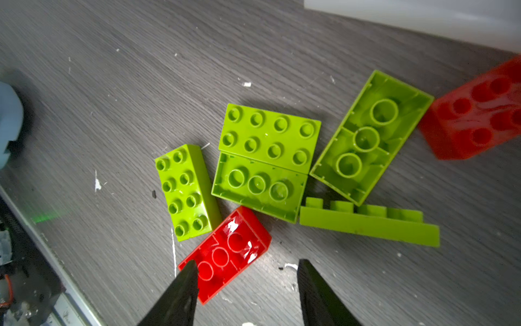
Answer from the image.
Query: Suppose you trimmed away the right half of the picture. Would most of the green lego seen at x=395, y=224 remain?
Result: no
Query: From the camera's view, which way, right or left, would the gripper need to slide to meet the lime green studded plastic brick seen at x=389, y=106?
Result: right
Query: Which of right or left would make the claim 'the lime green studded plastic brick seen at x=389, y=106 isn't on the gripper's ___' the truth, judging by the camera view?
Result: left
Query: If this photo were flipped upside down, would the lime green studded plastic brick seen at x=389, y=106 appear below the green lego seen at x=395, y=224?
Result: yes
